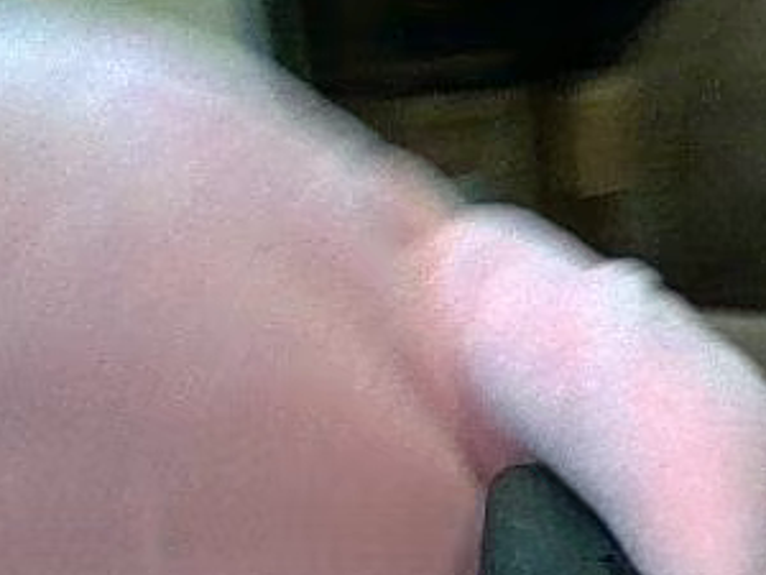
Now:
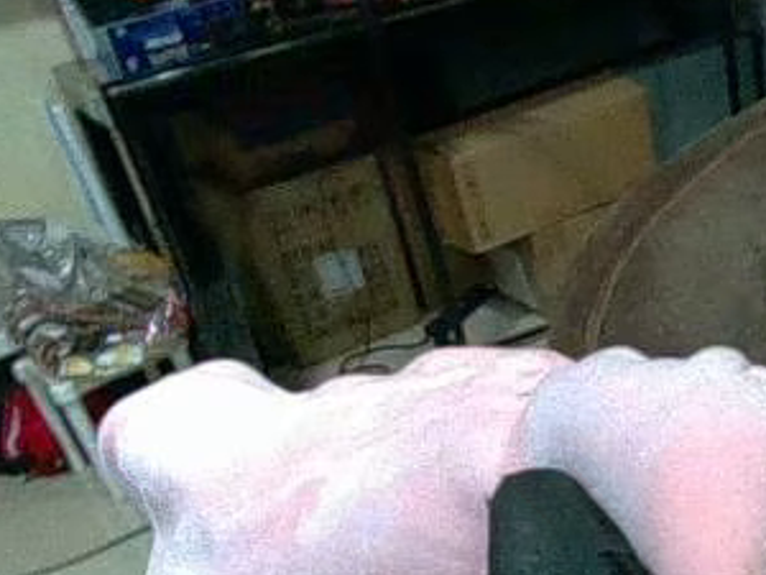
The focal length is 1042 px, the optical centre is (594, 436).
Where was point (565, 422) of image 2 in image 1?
moved
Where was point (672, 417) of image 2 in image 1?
moved
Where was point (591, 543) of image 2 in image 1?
on the gripper
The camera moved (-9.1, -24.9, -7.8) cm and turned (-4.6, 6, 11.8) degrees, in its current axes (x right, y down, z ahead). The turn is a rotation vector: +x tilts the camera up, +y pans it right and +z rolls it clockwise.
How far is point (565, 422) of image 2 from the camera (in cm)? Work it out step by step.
Match in image 1: it moved, so can't triangulate
Estimated depth ~ 9.0 cm
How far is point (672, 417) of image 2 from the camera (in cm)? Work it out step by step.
Match in image 1: it moved, so can't triangulate
Estimated depth ~ 8.0 cm
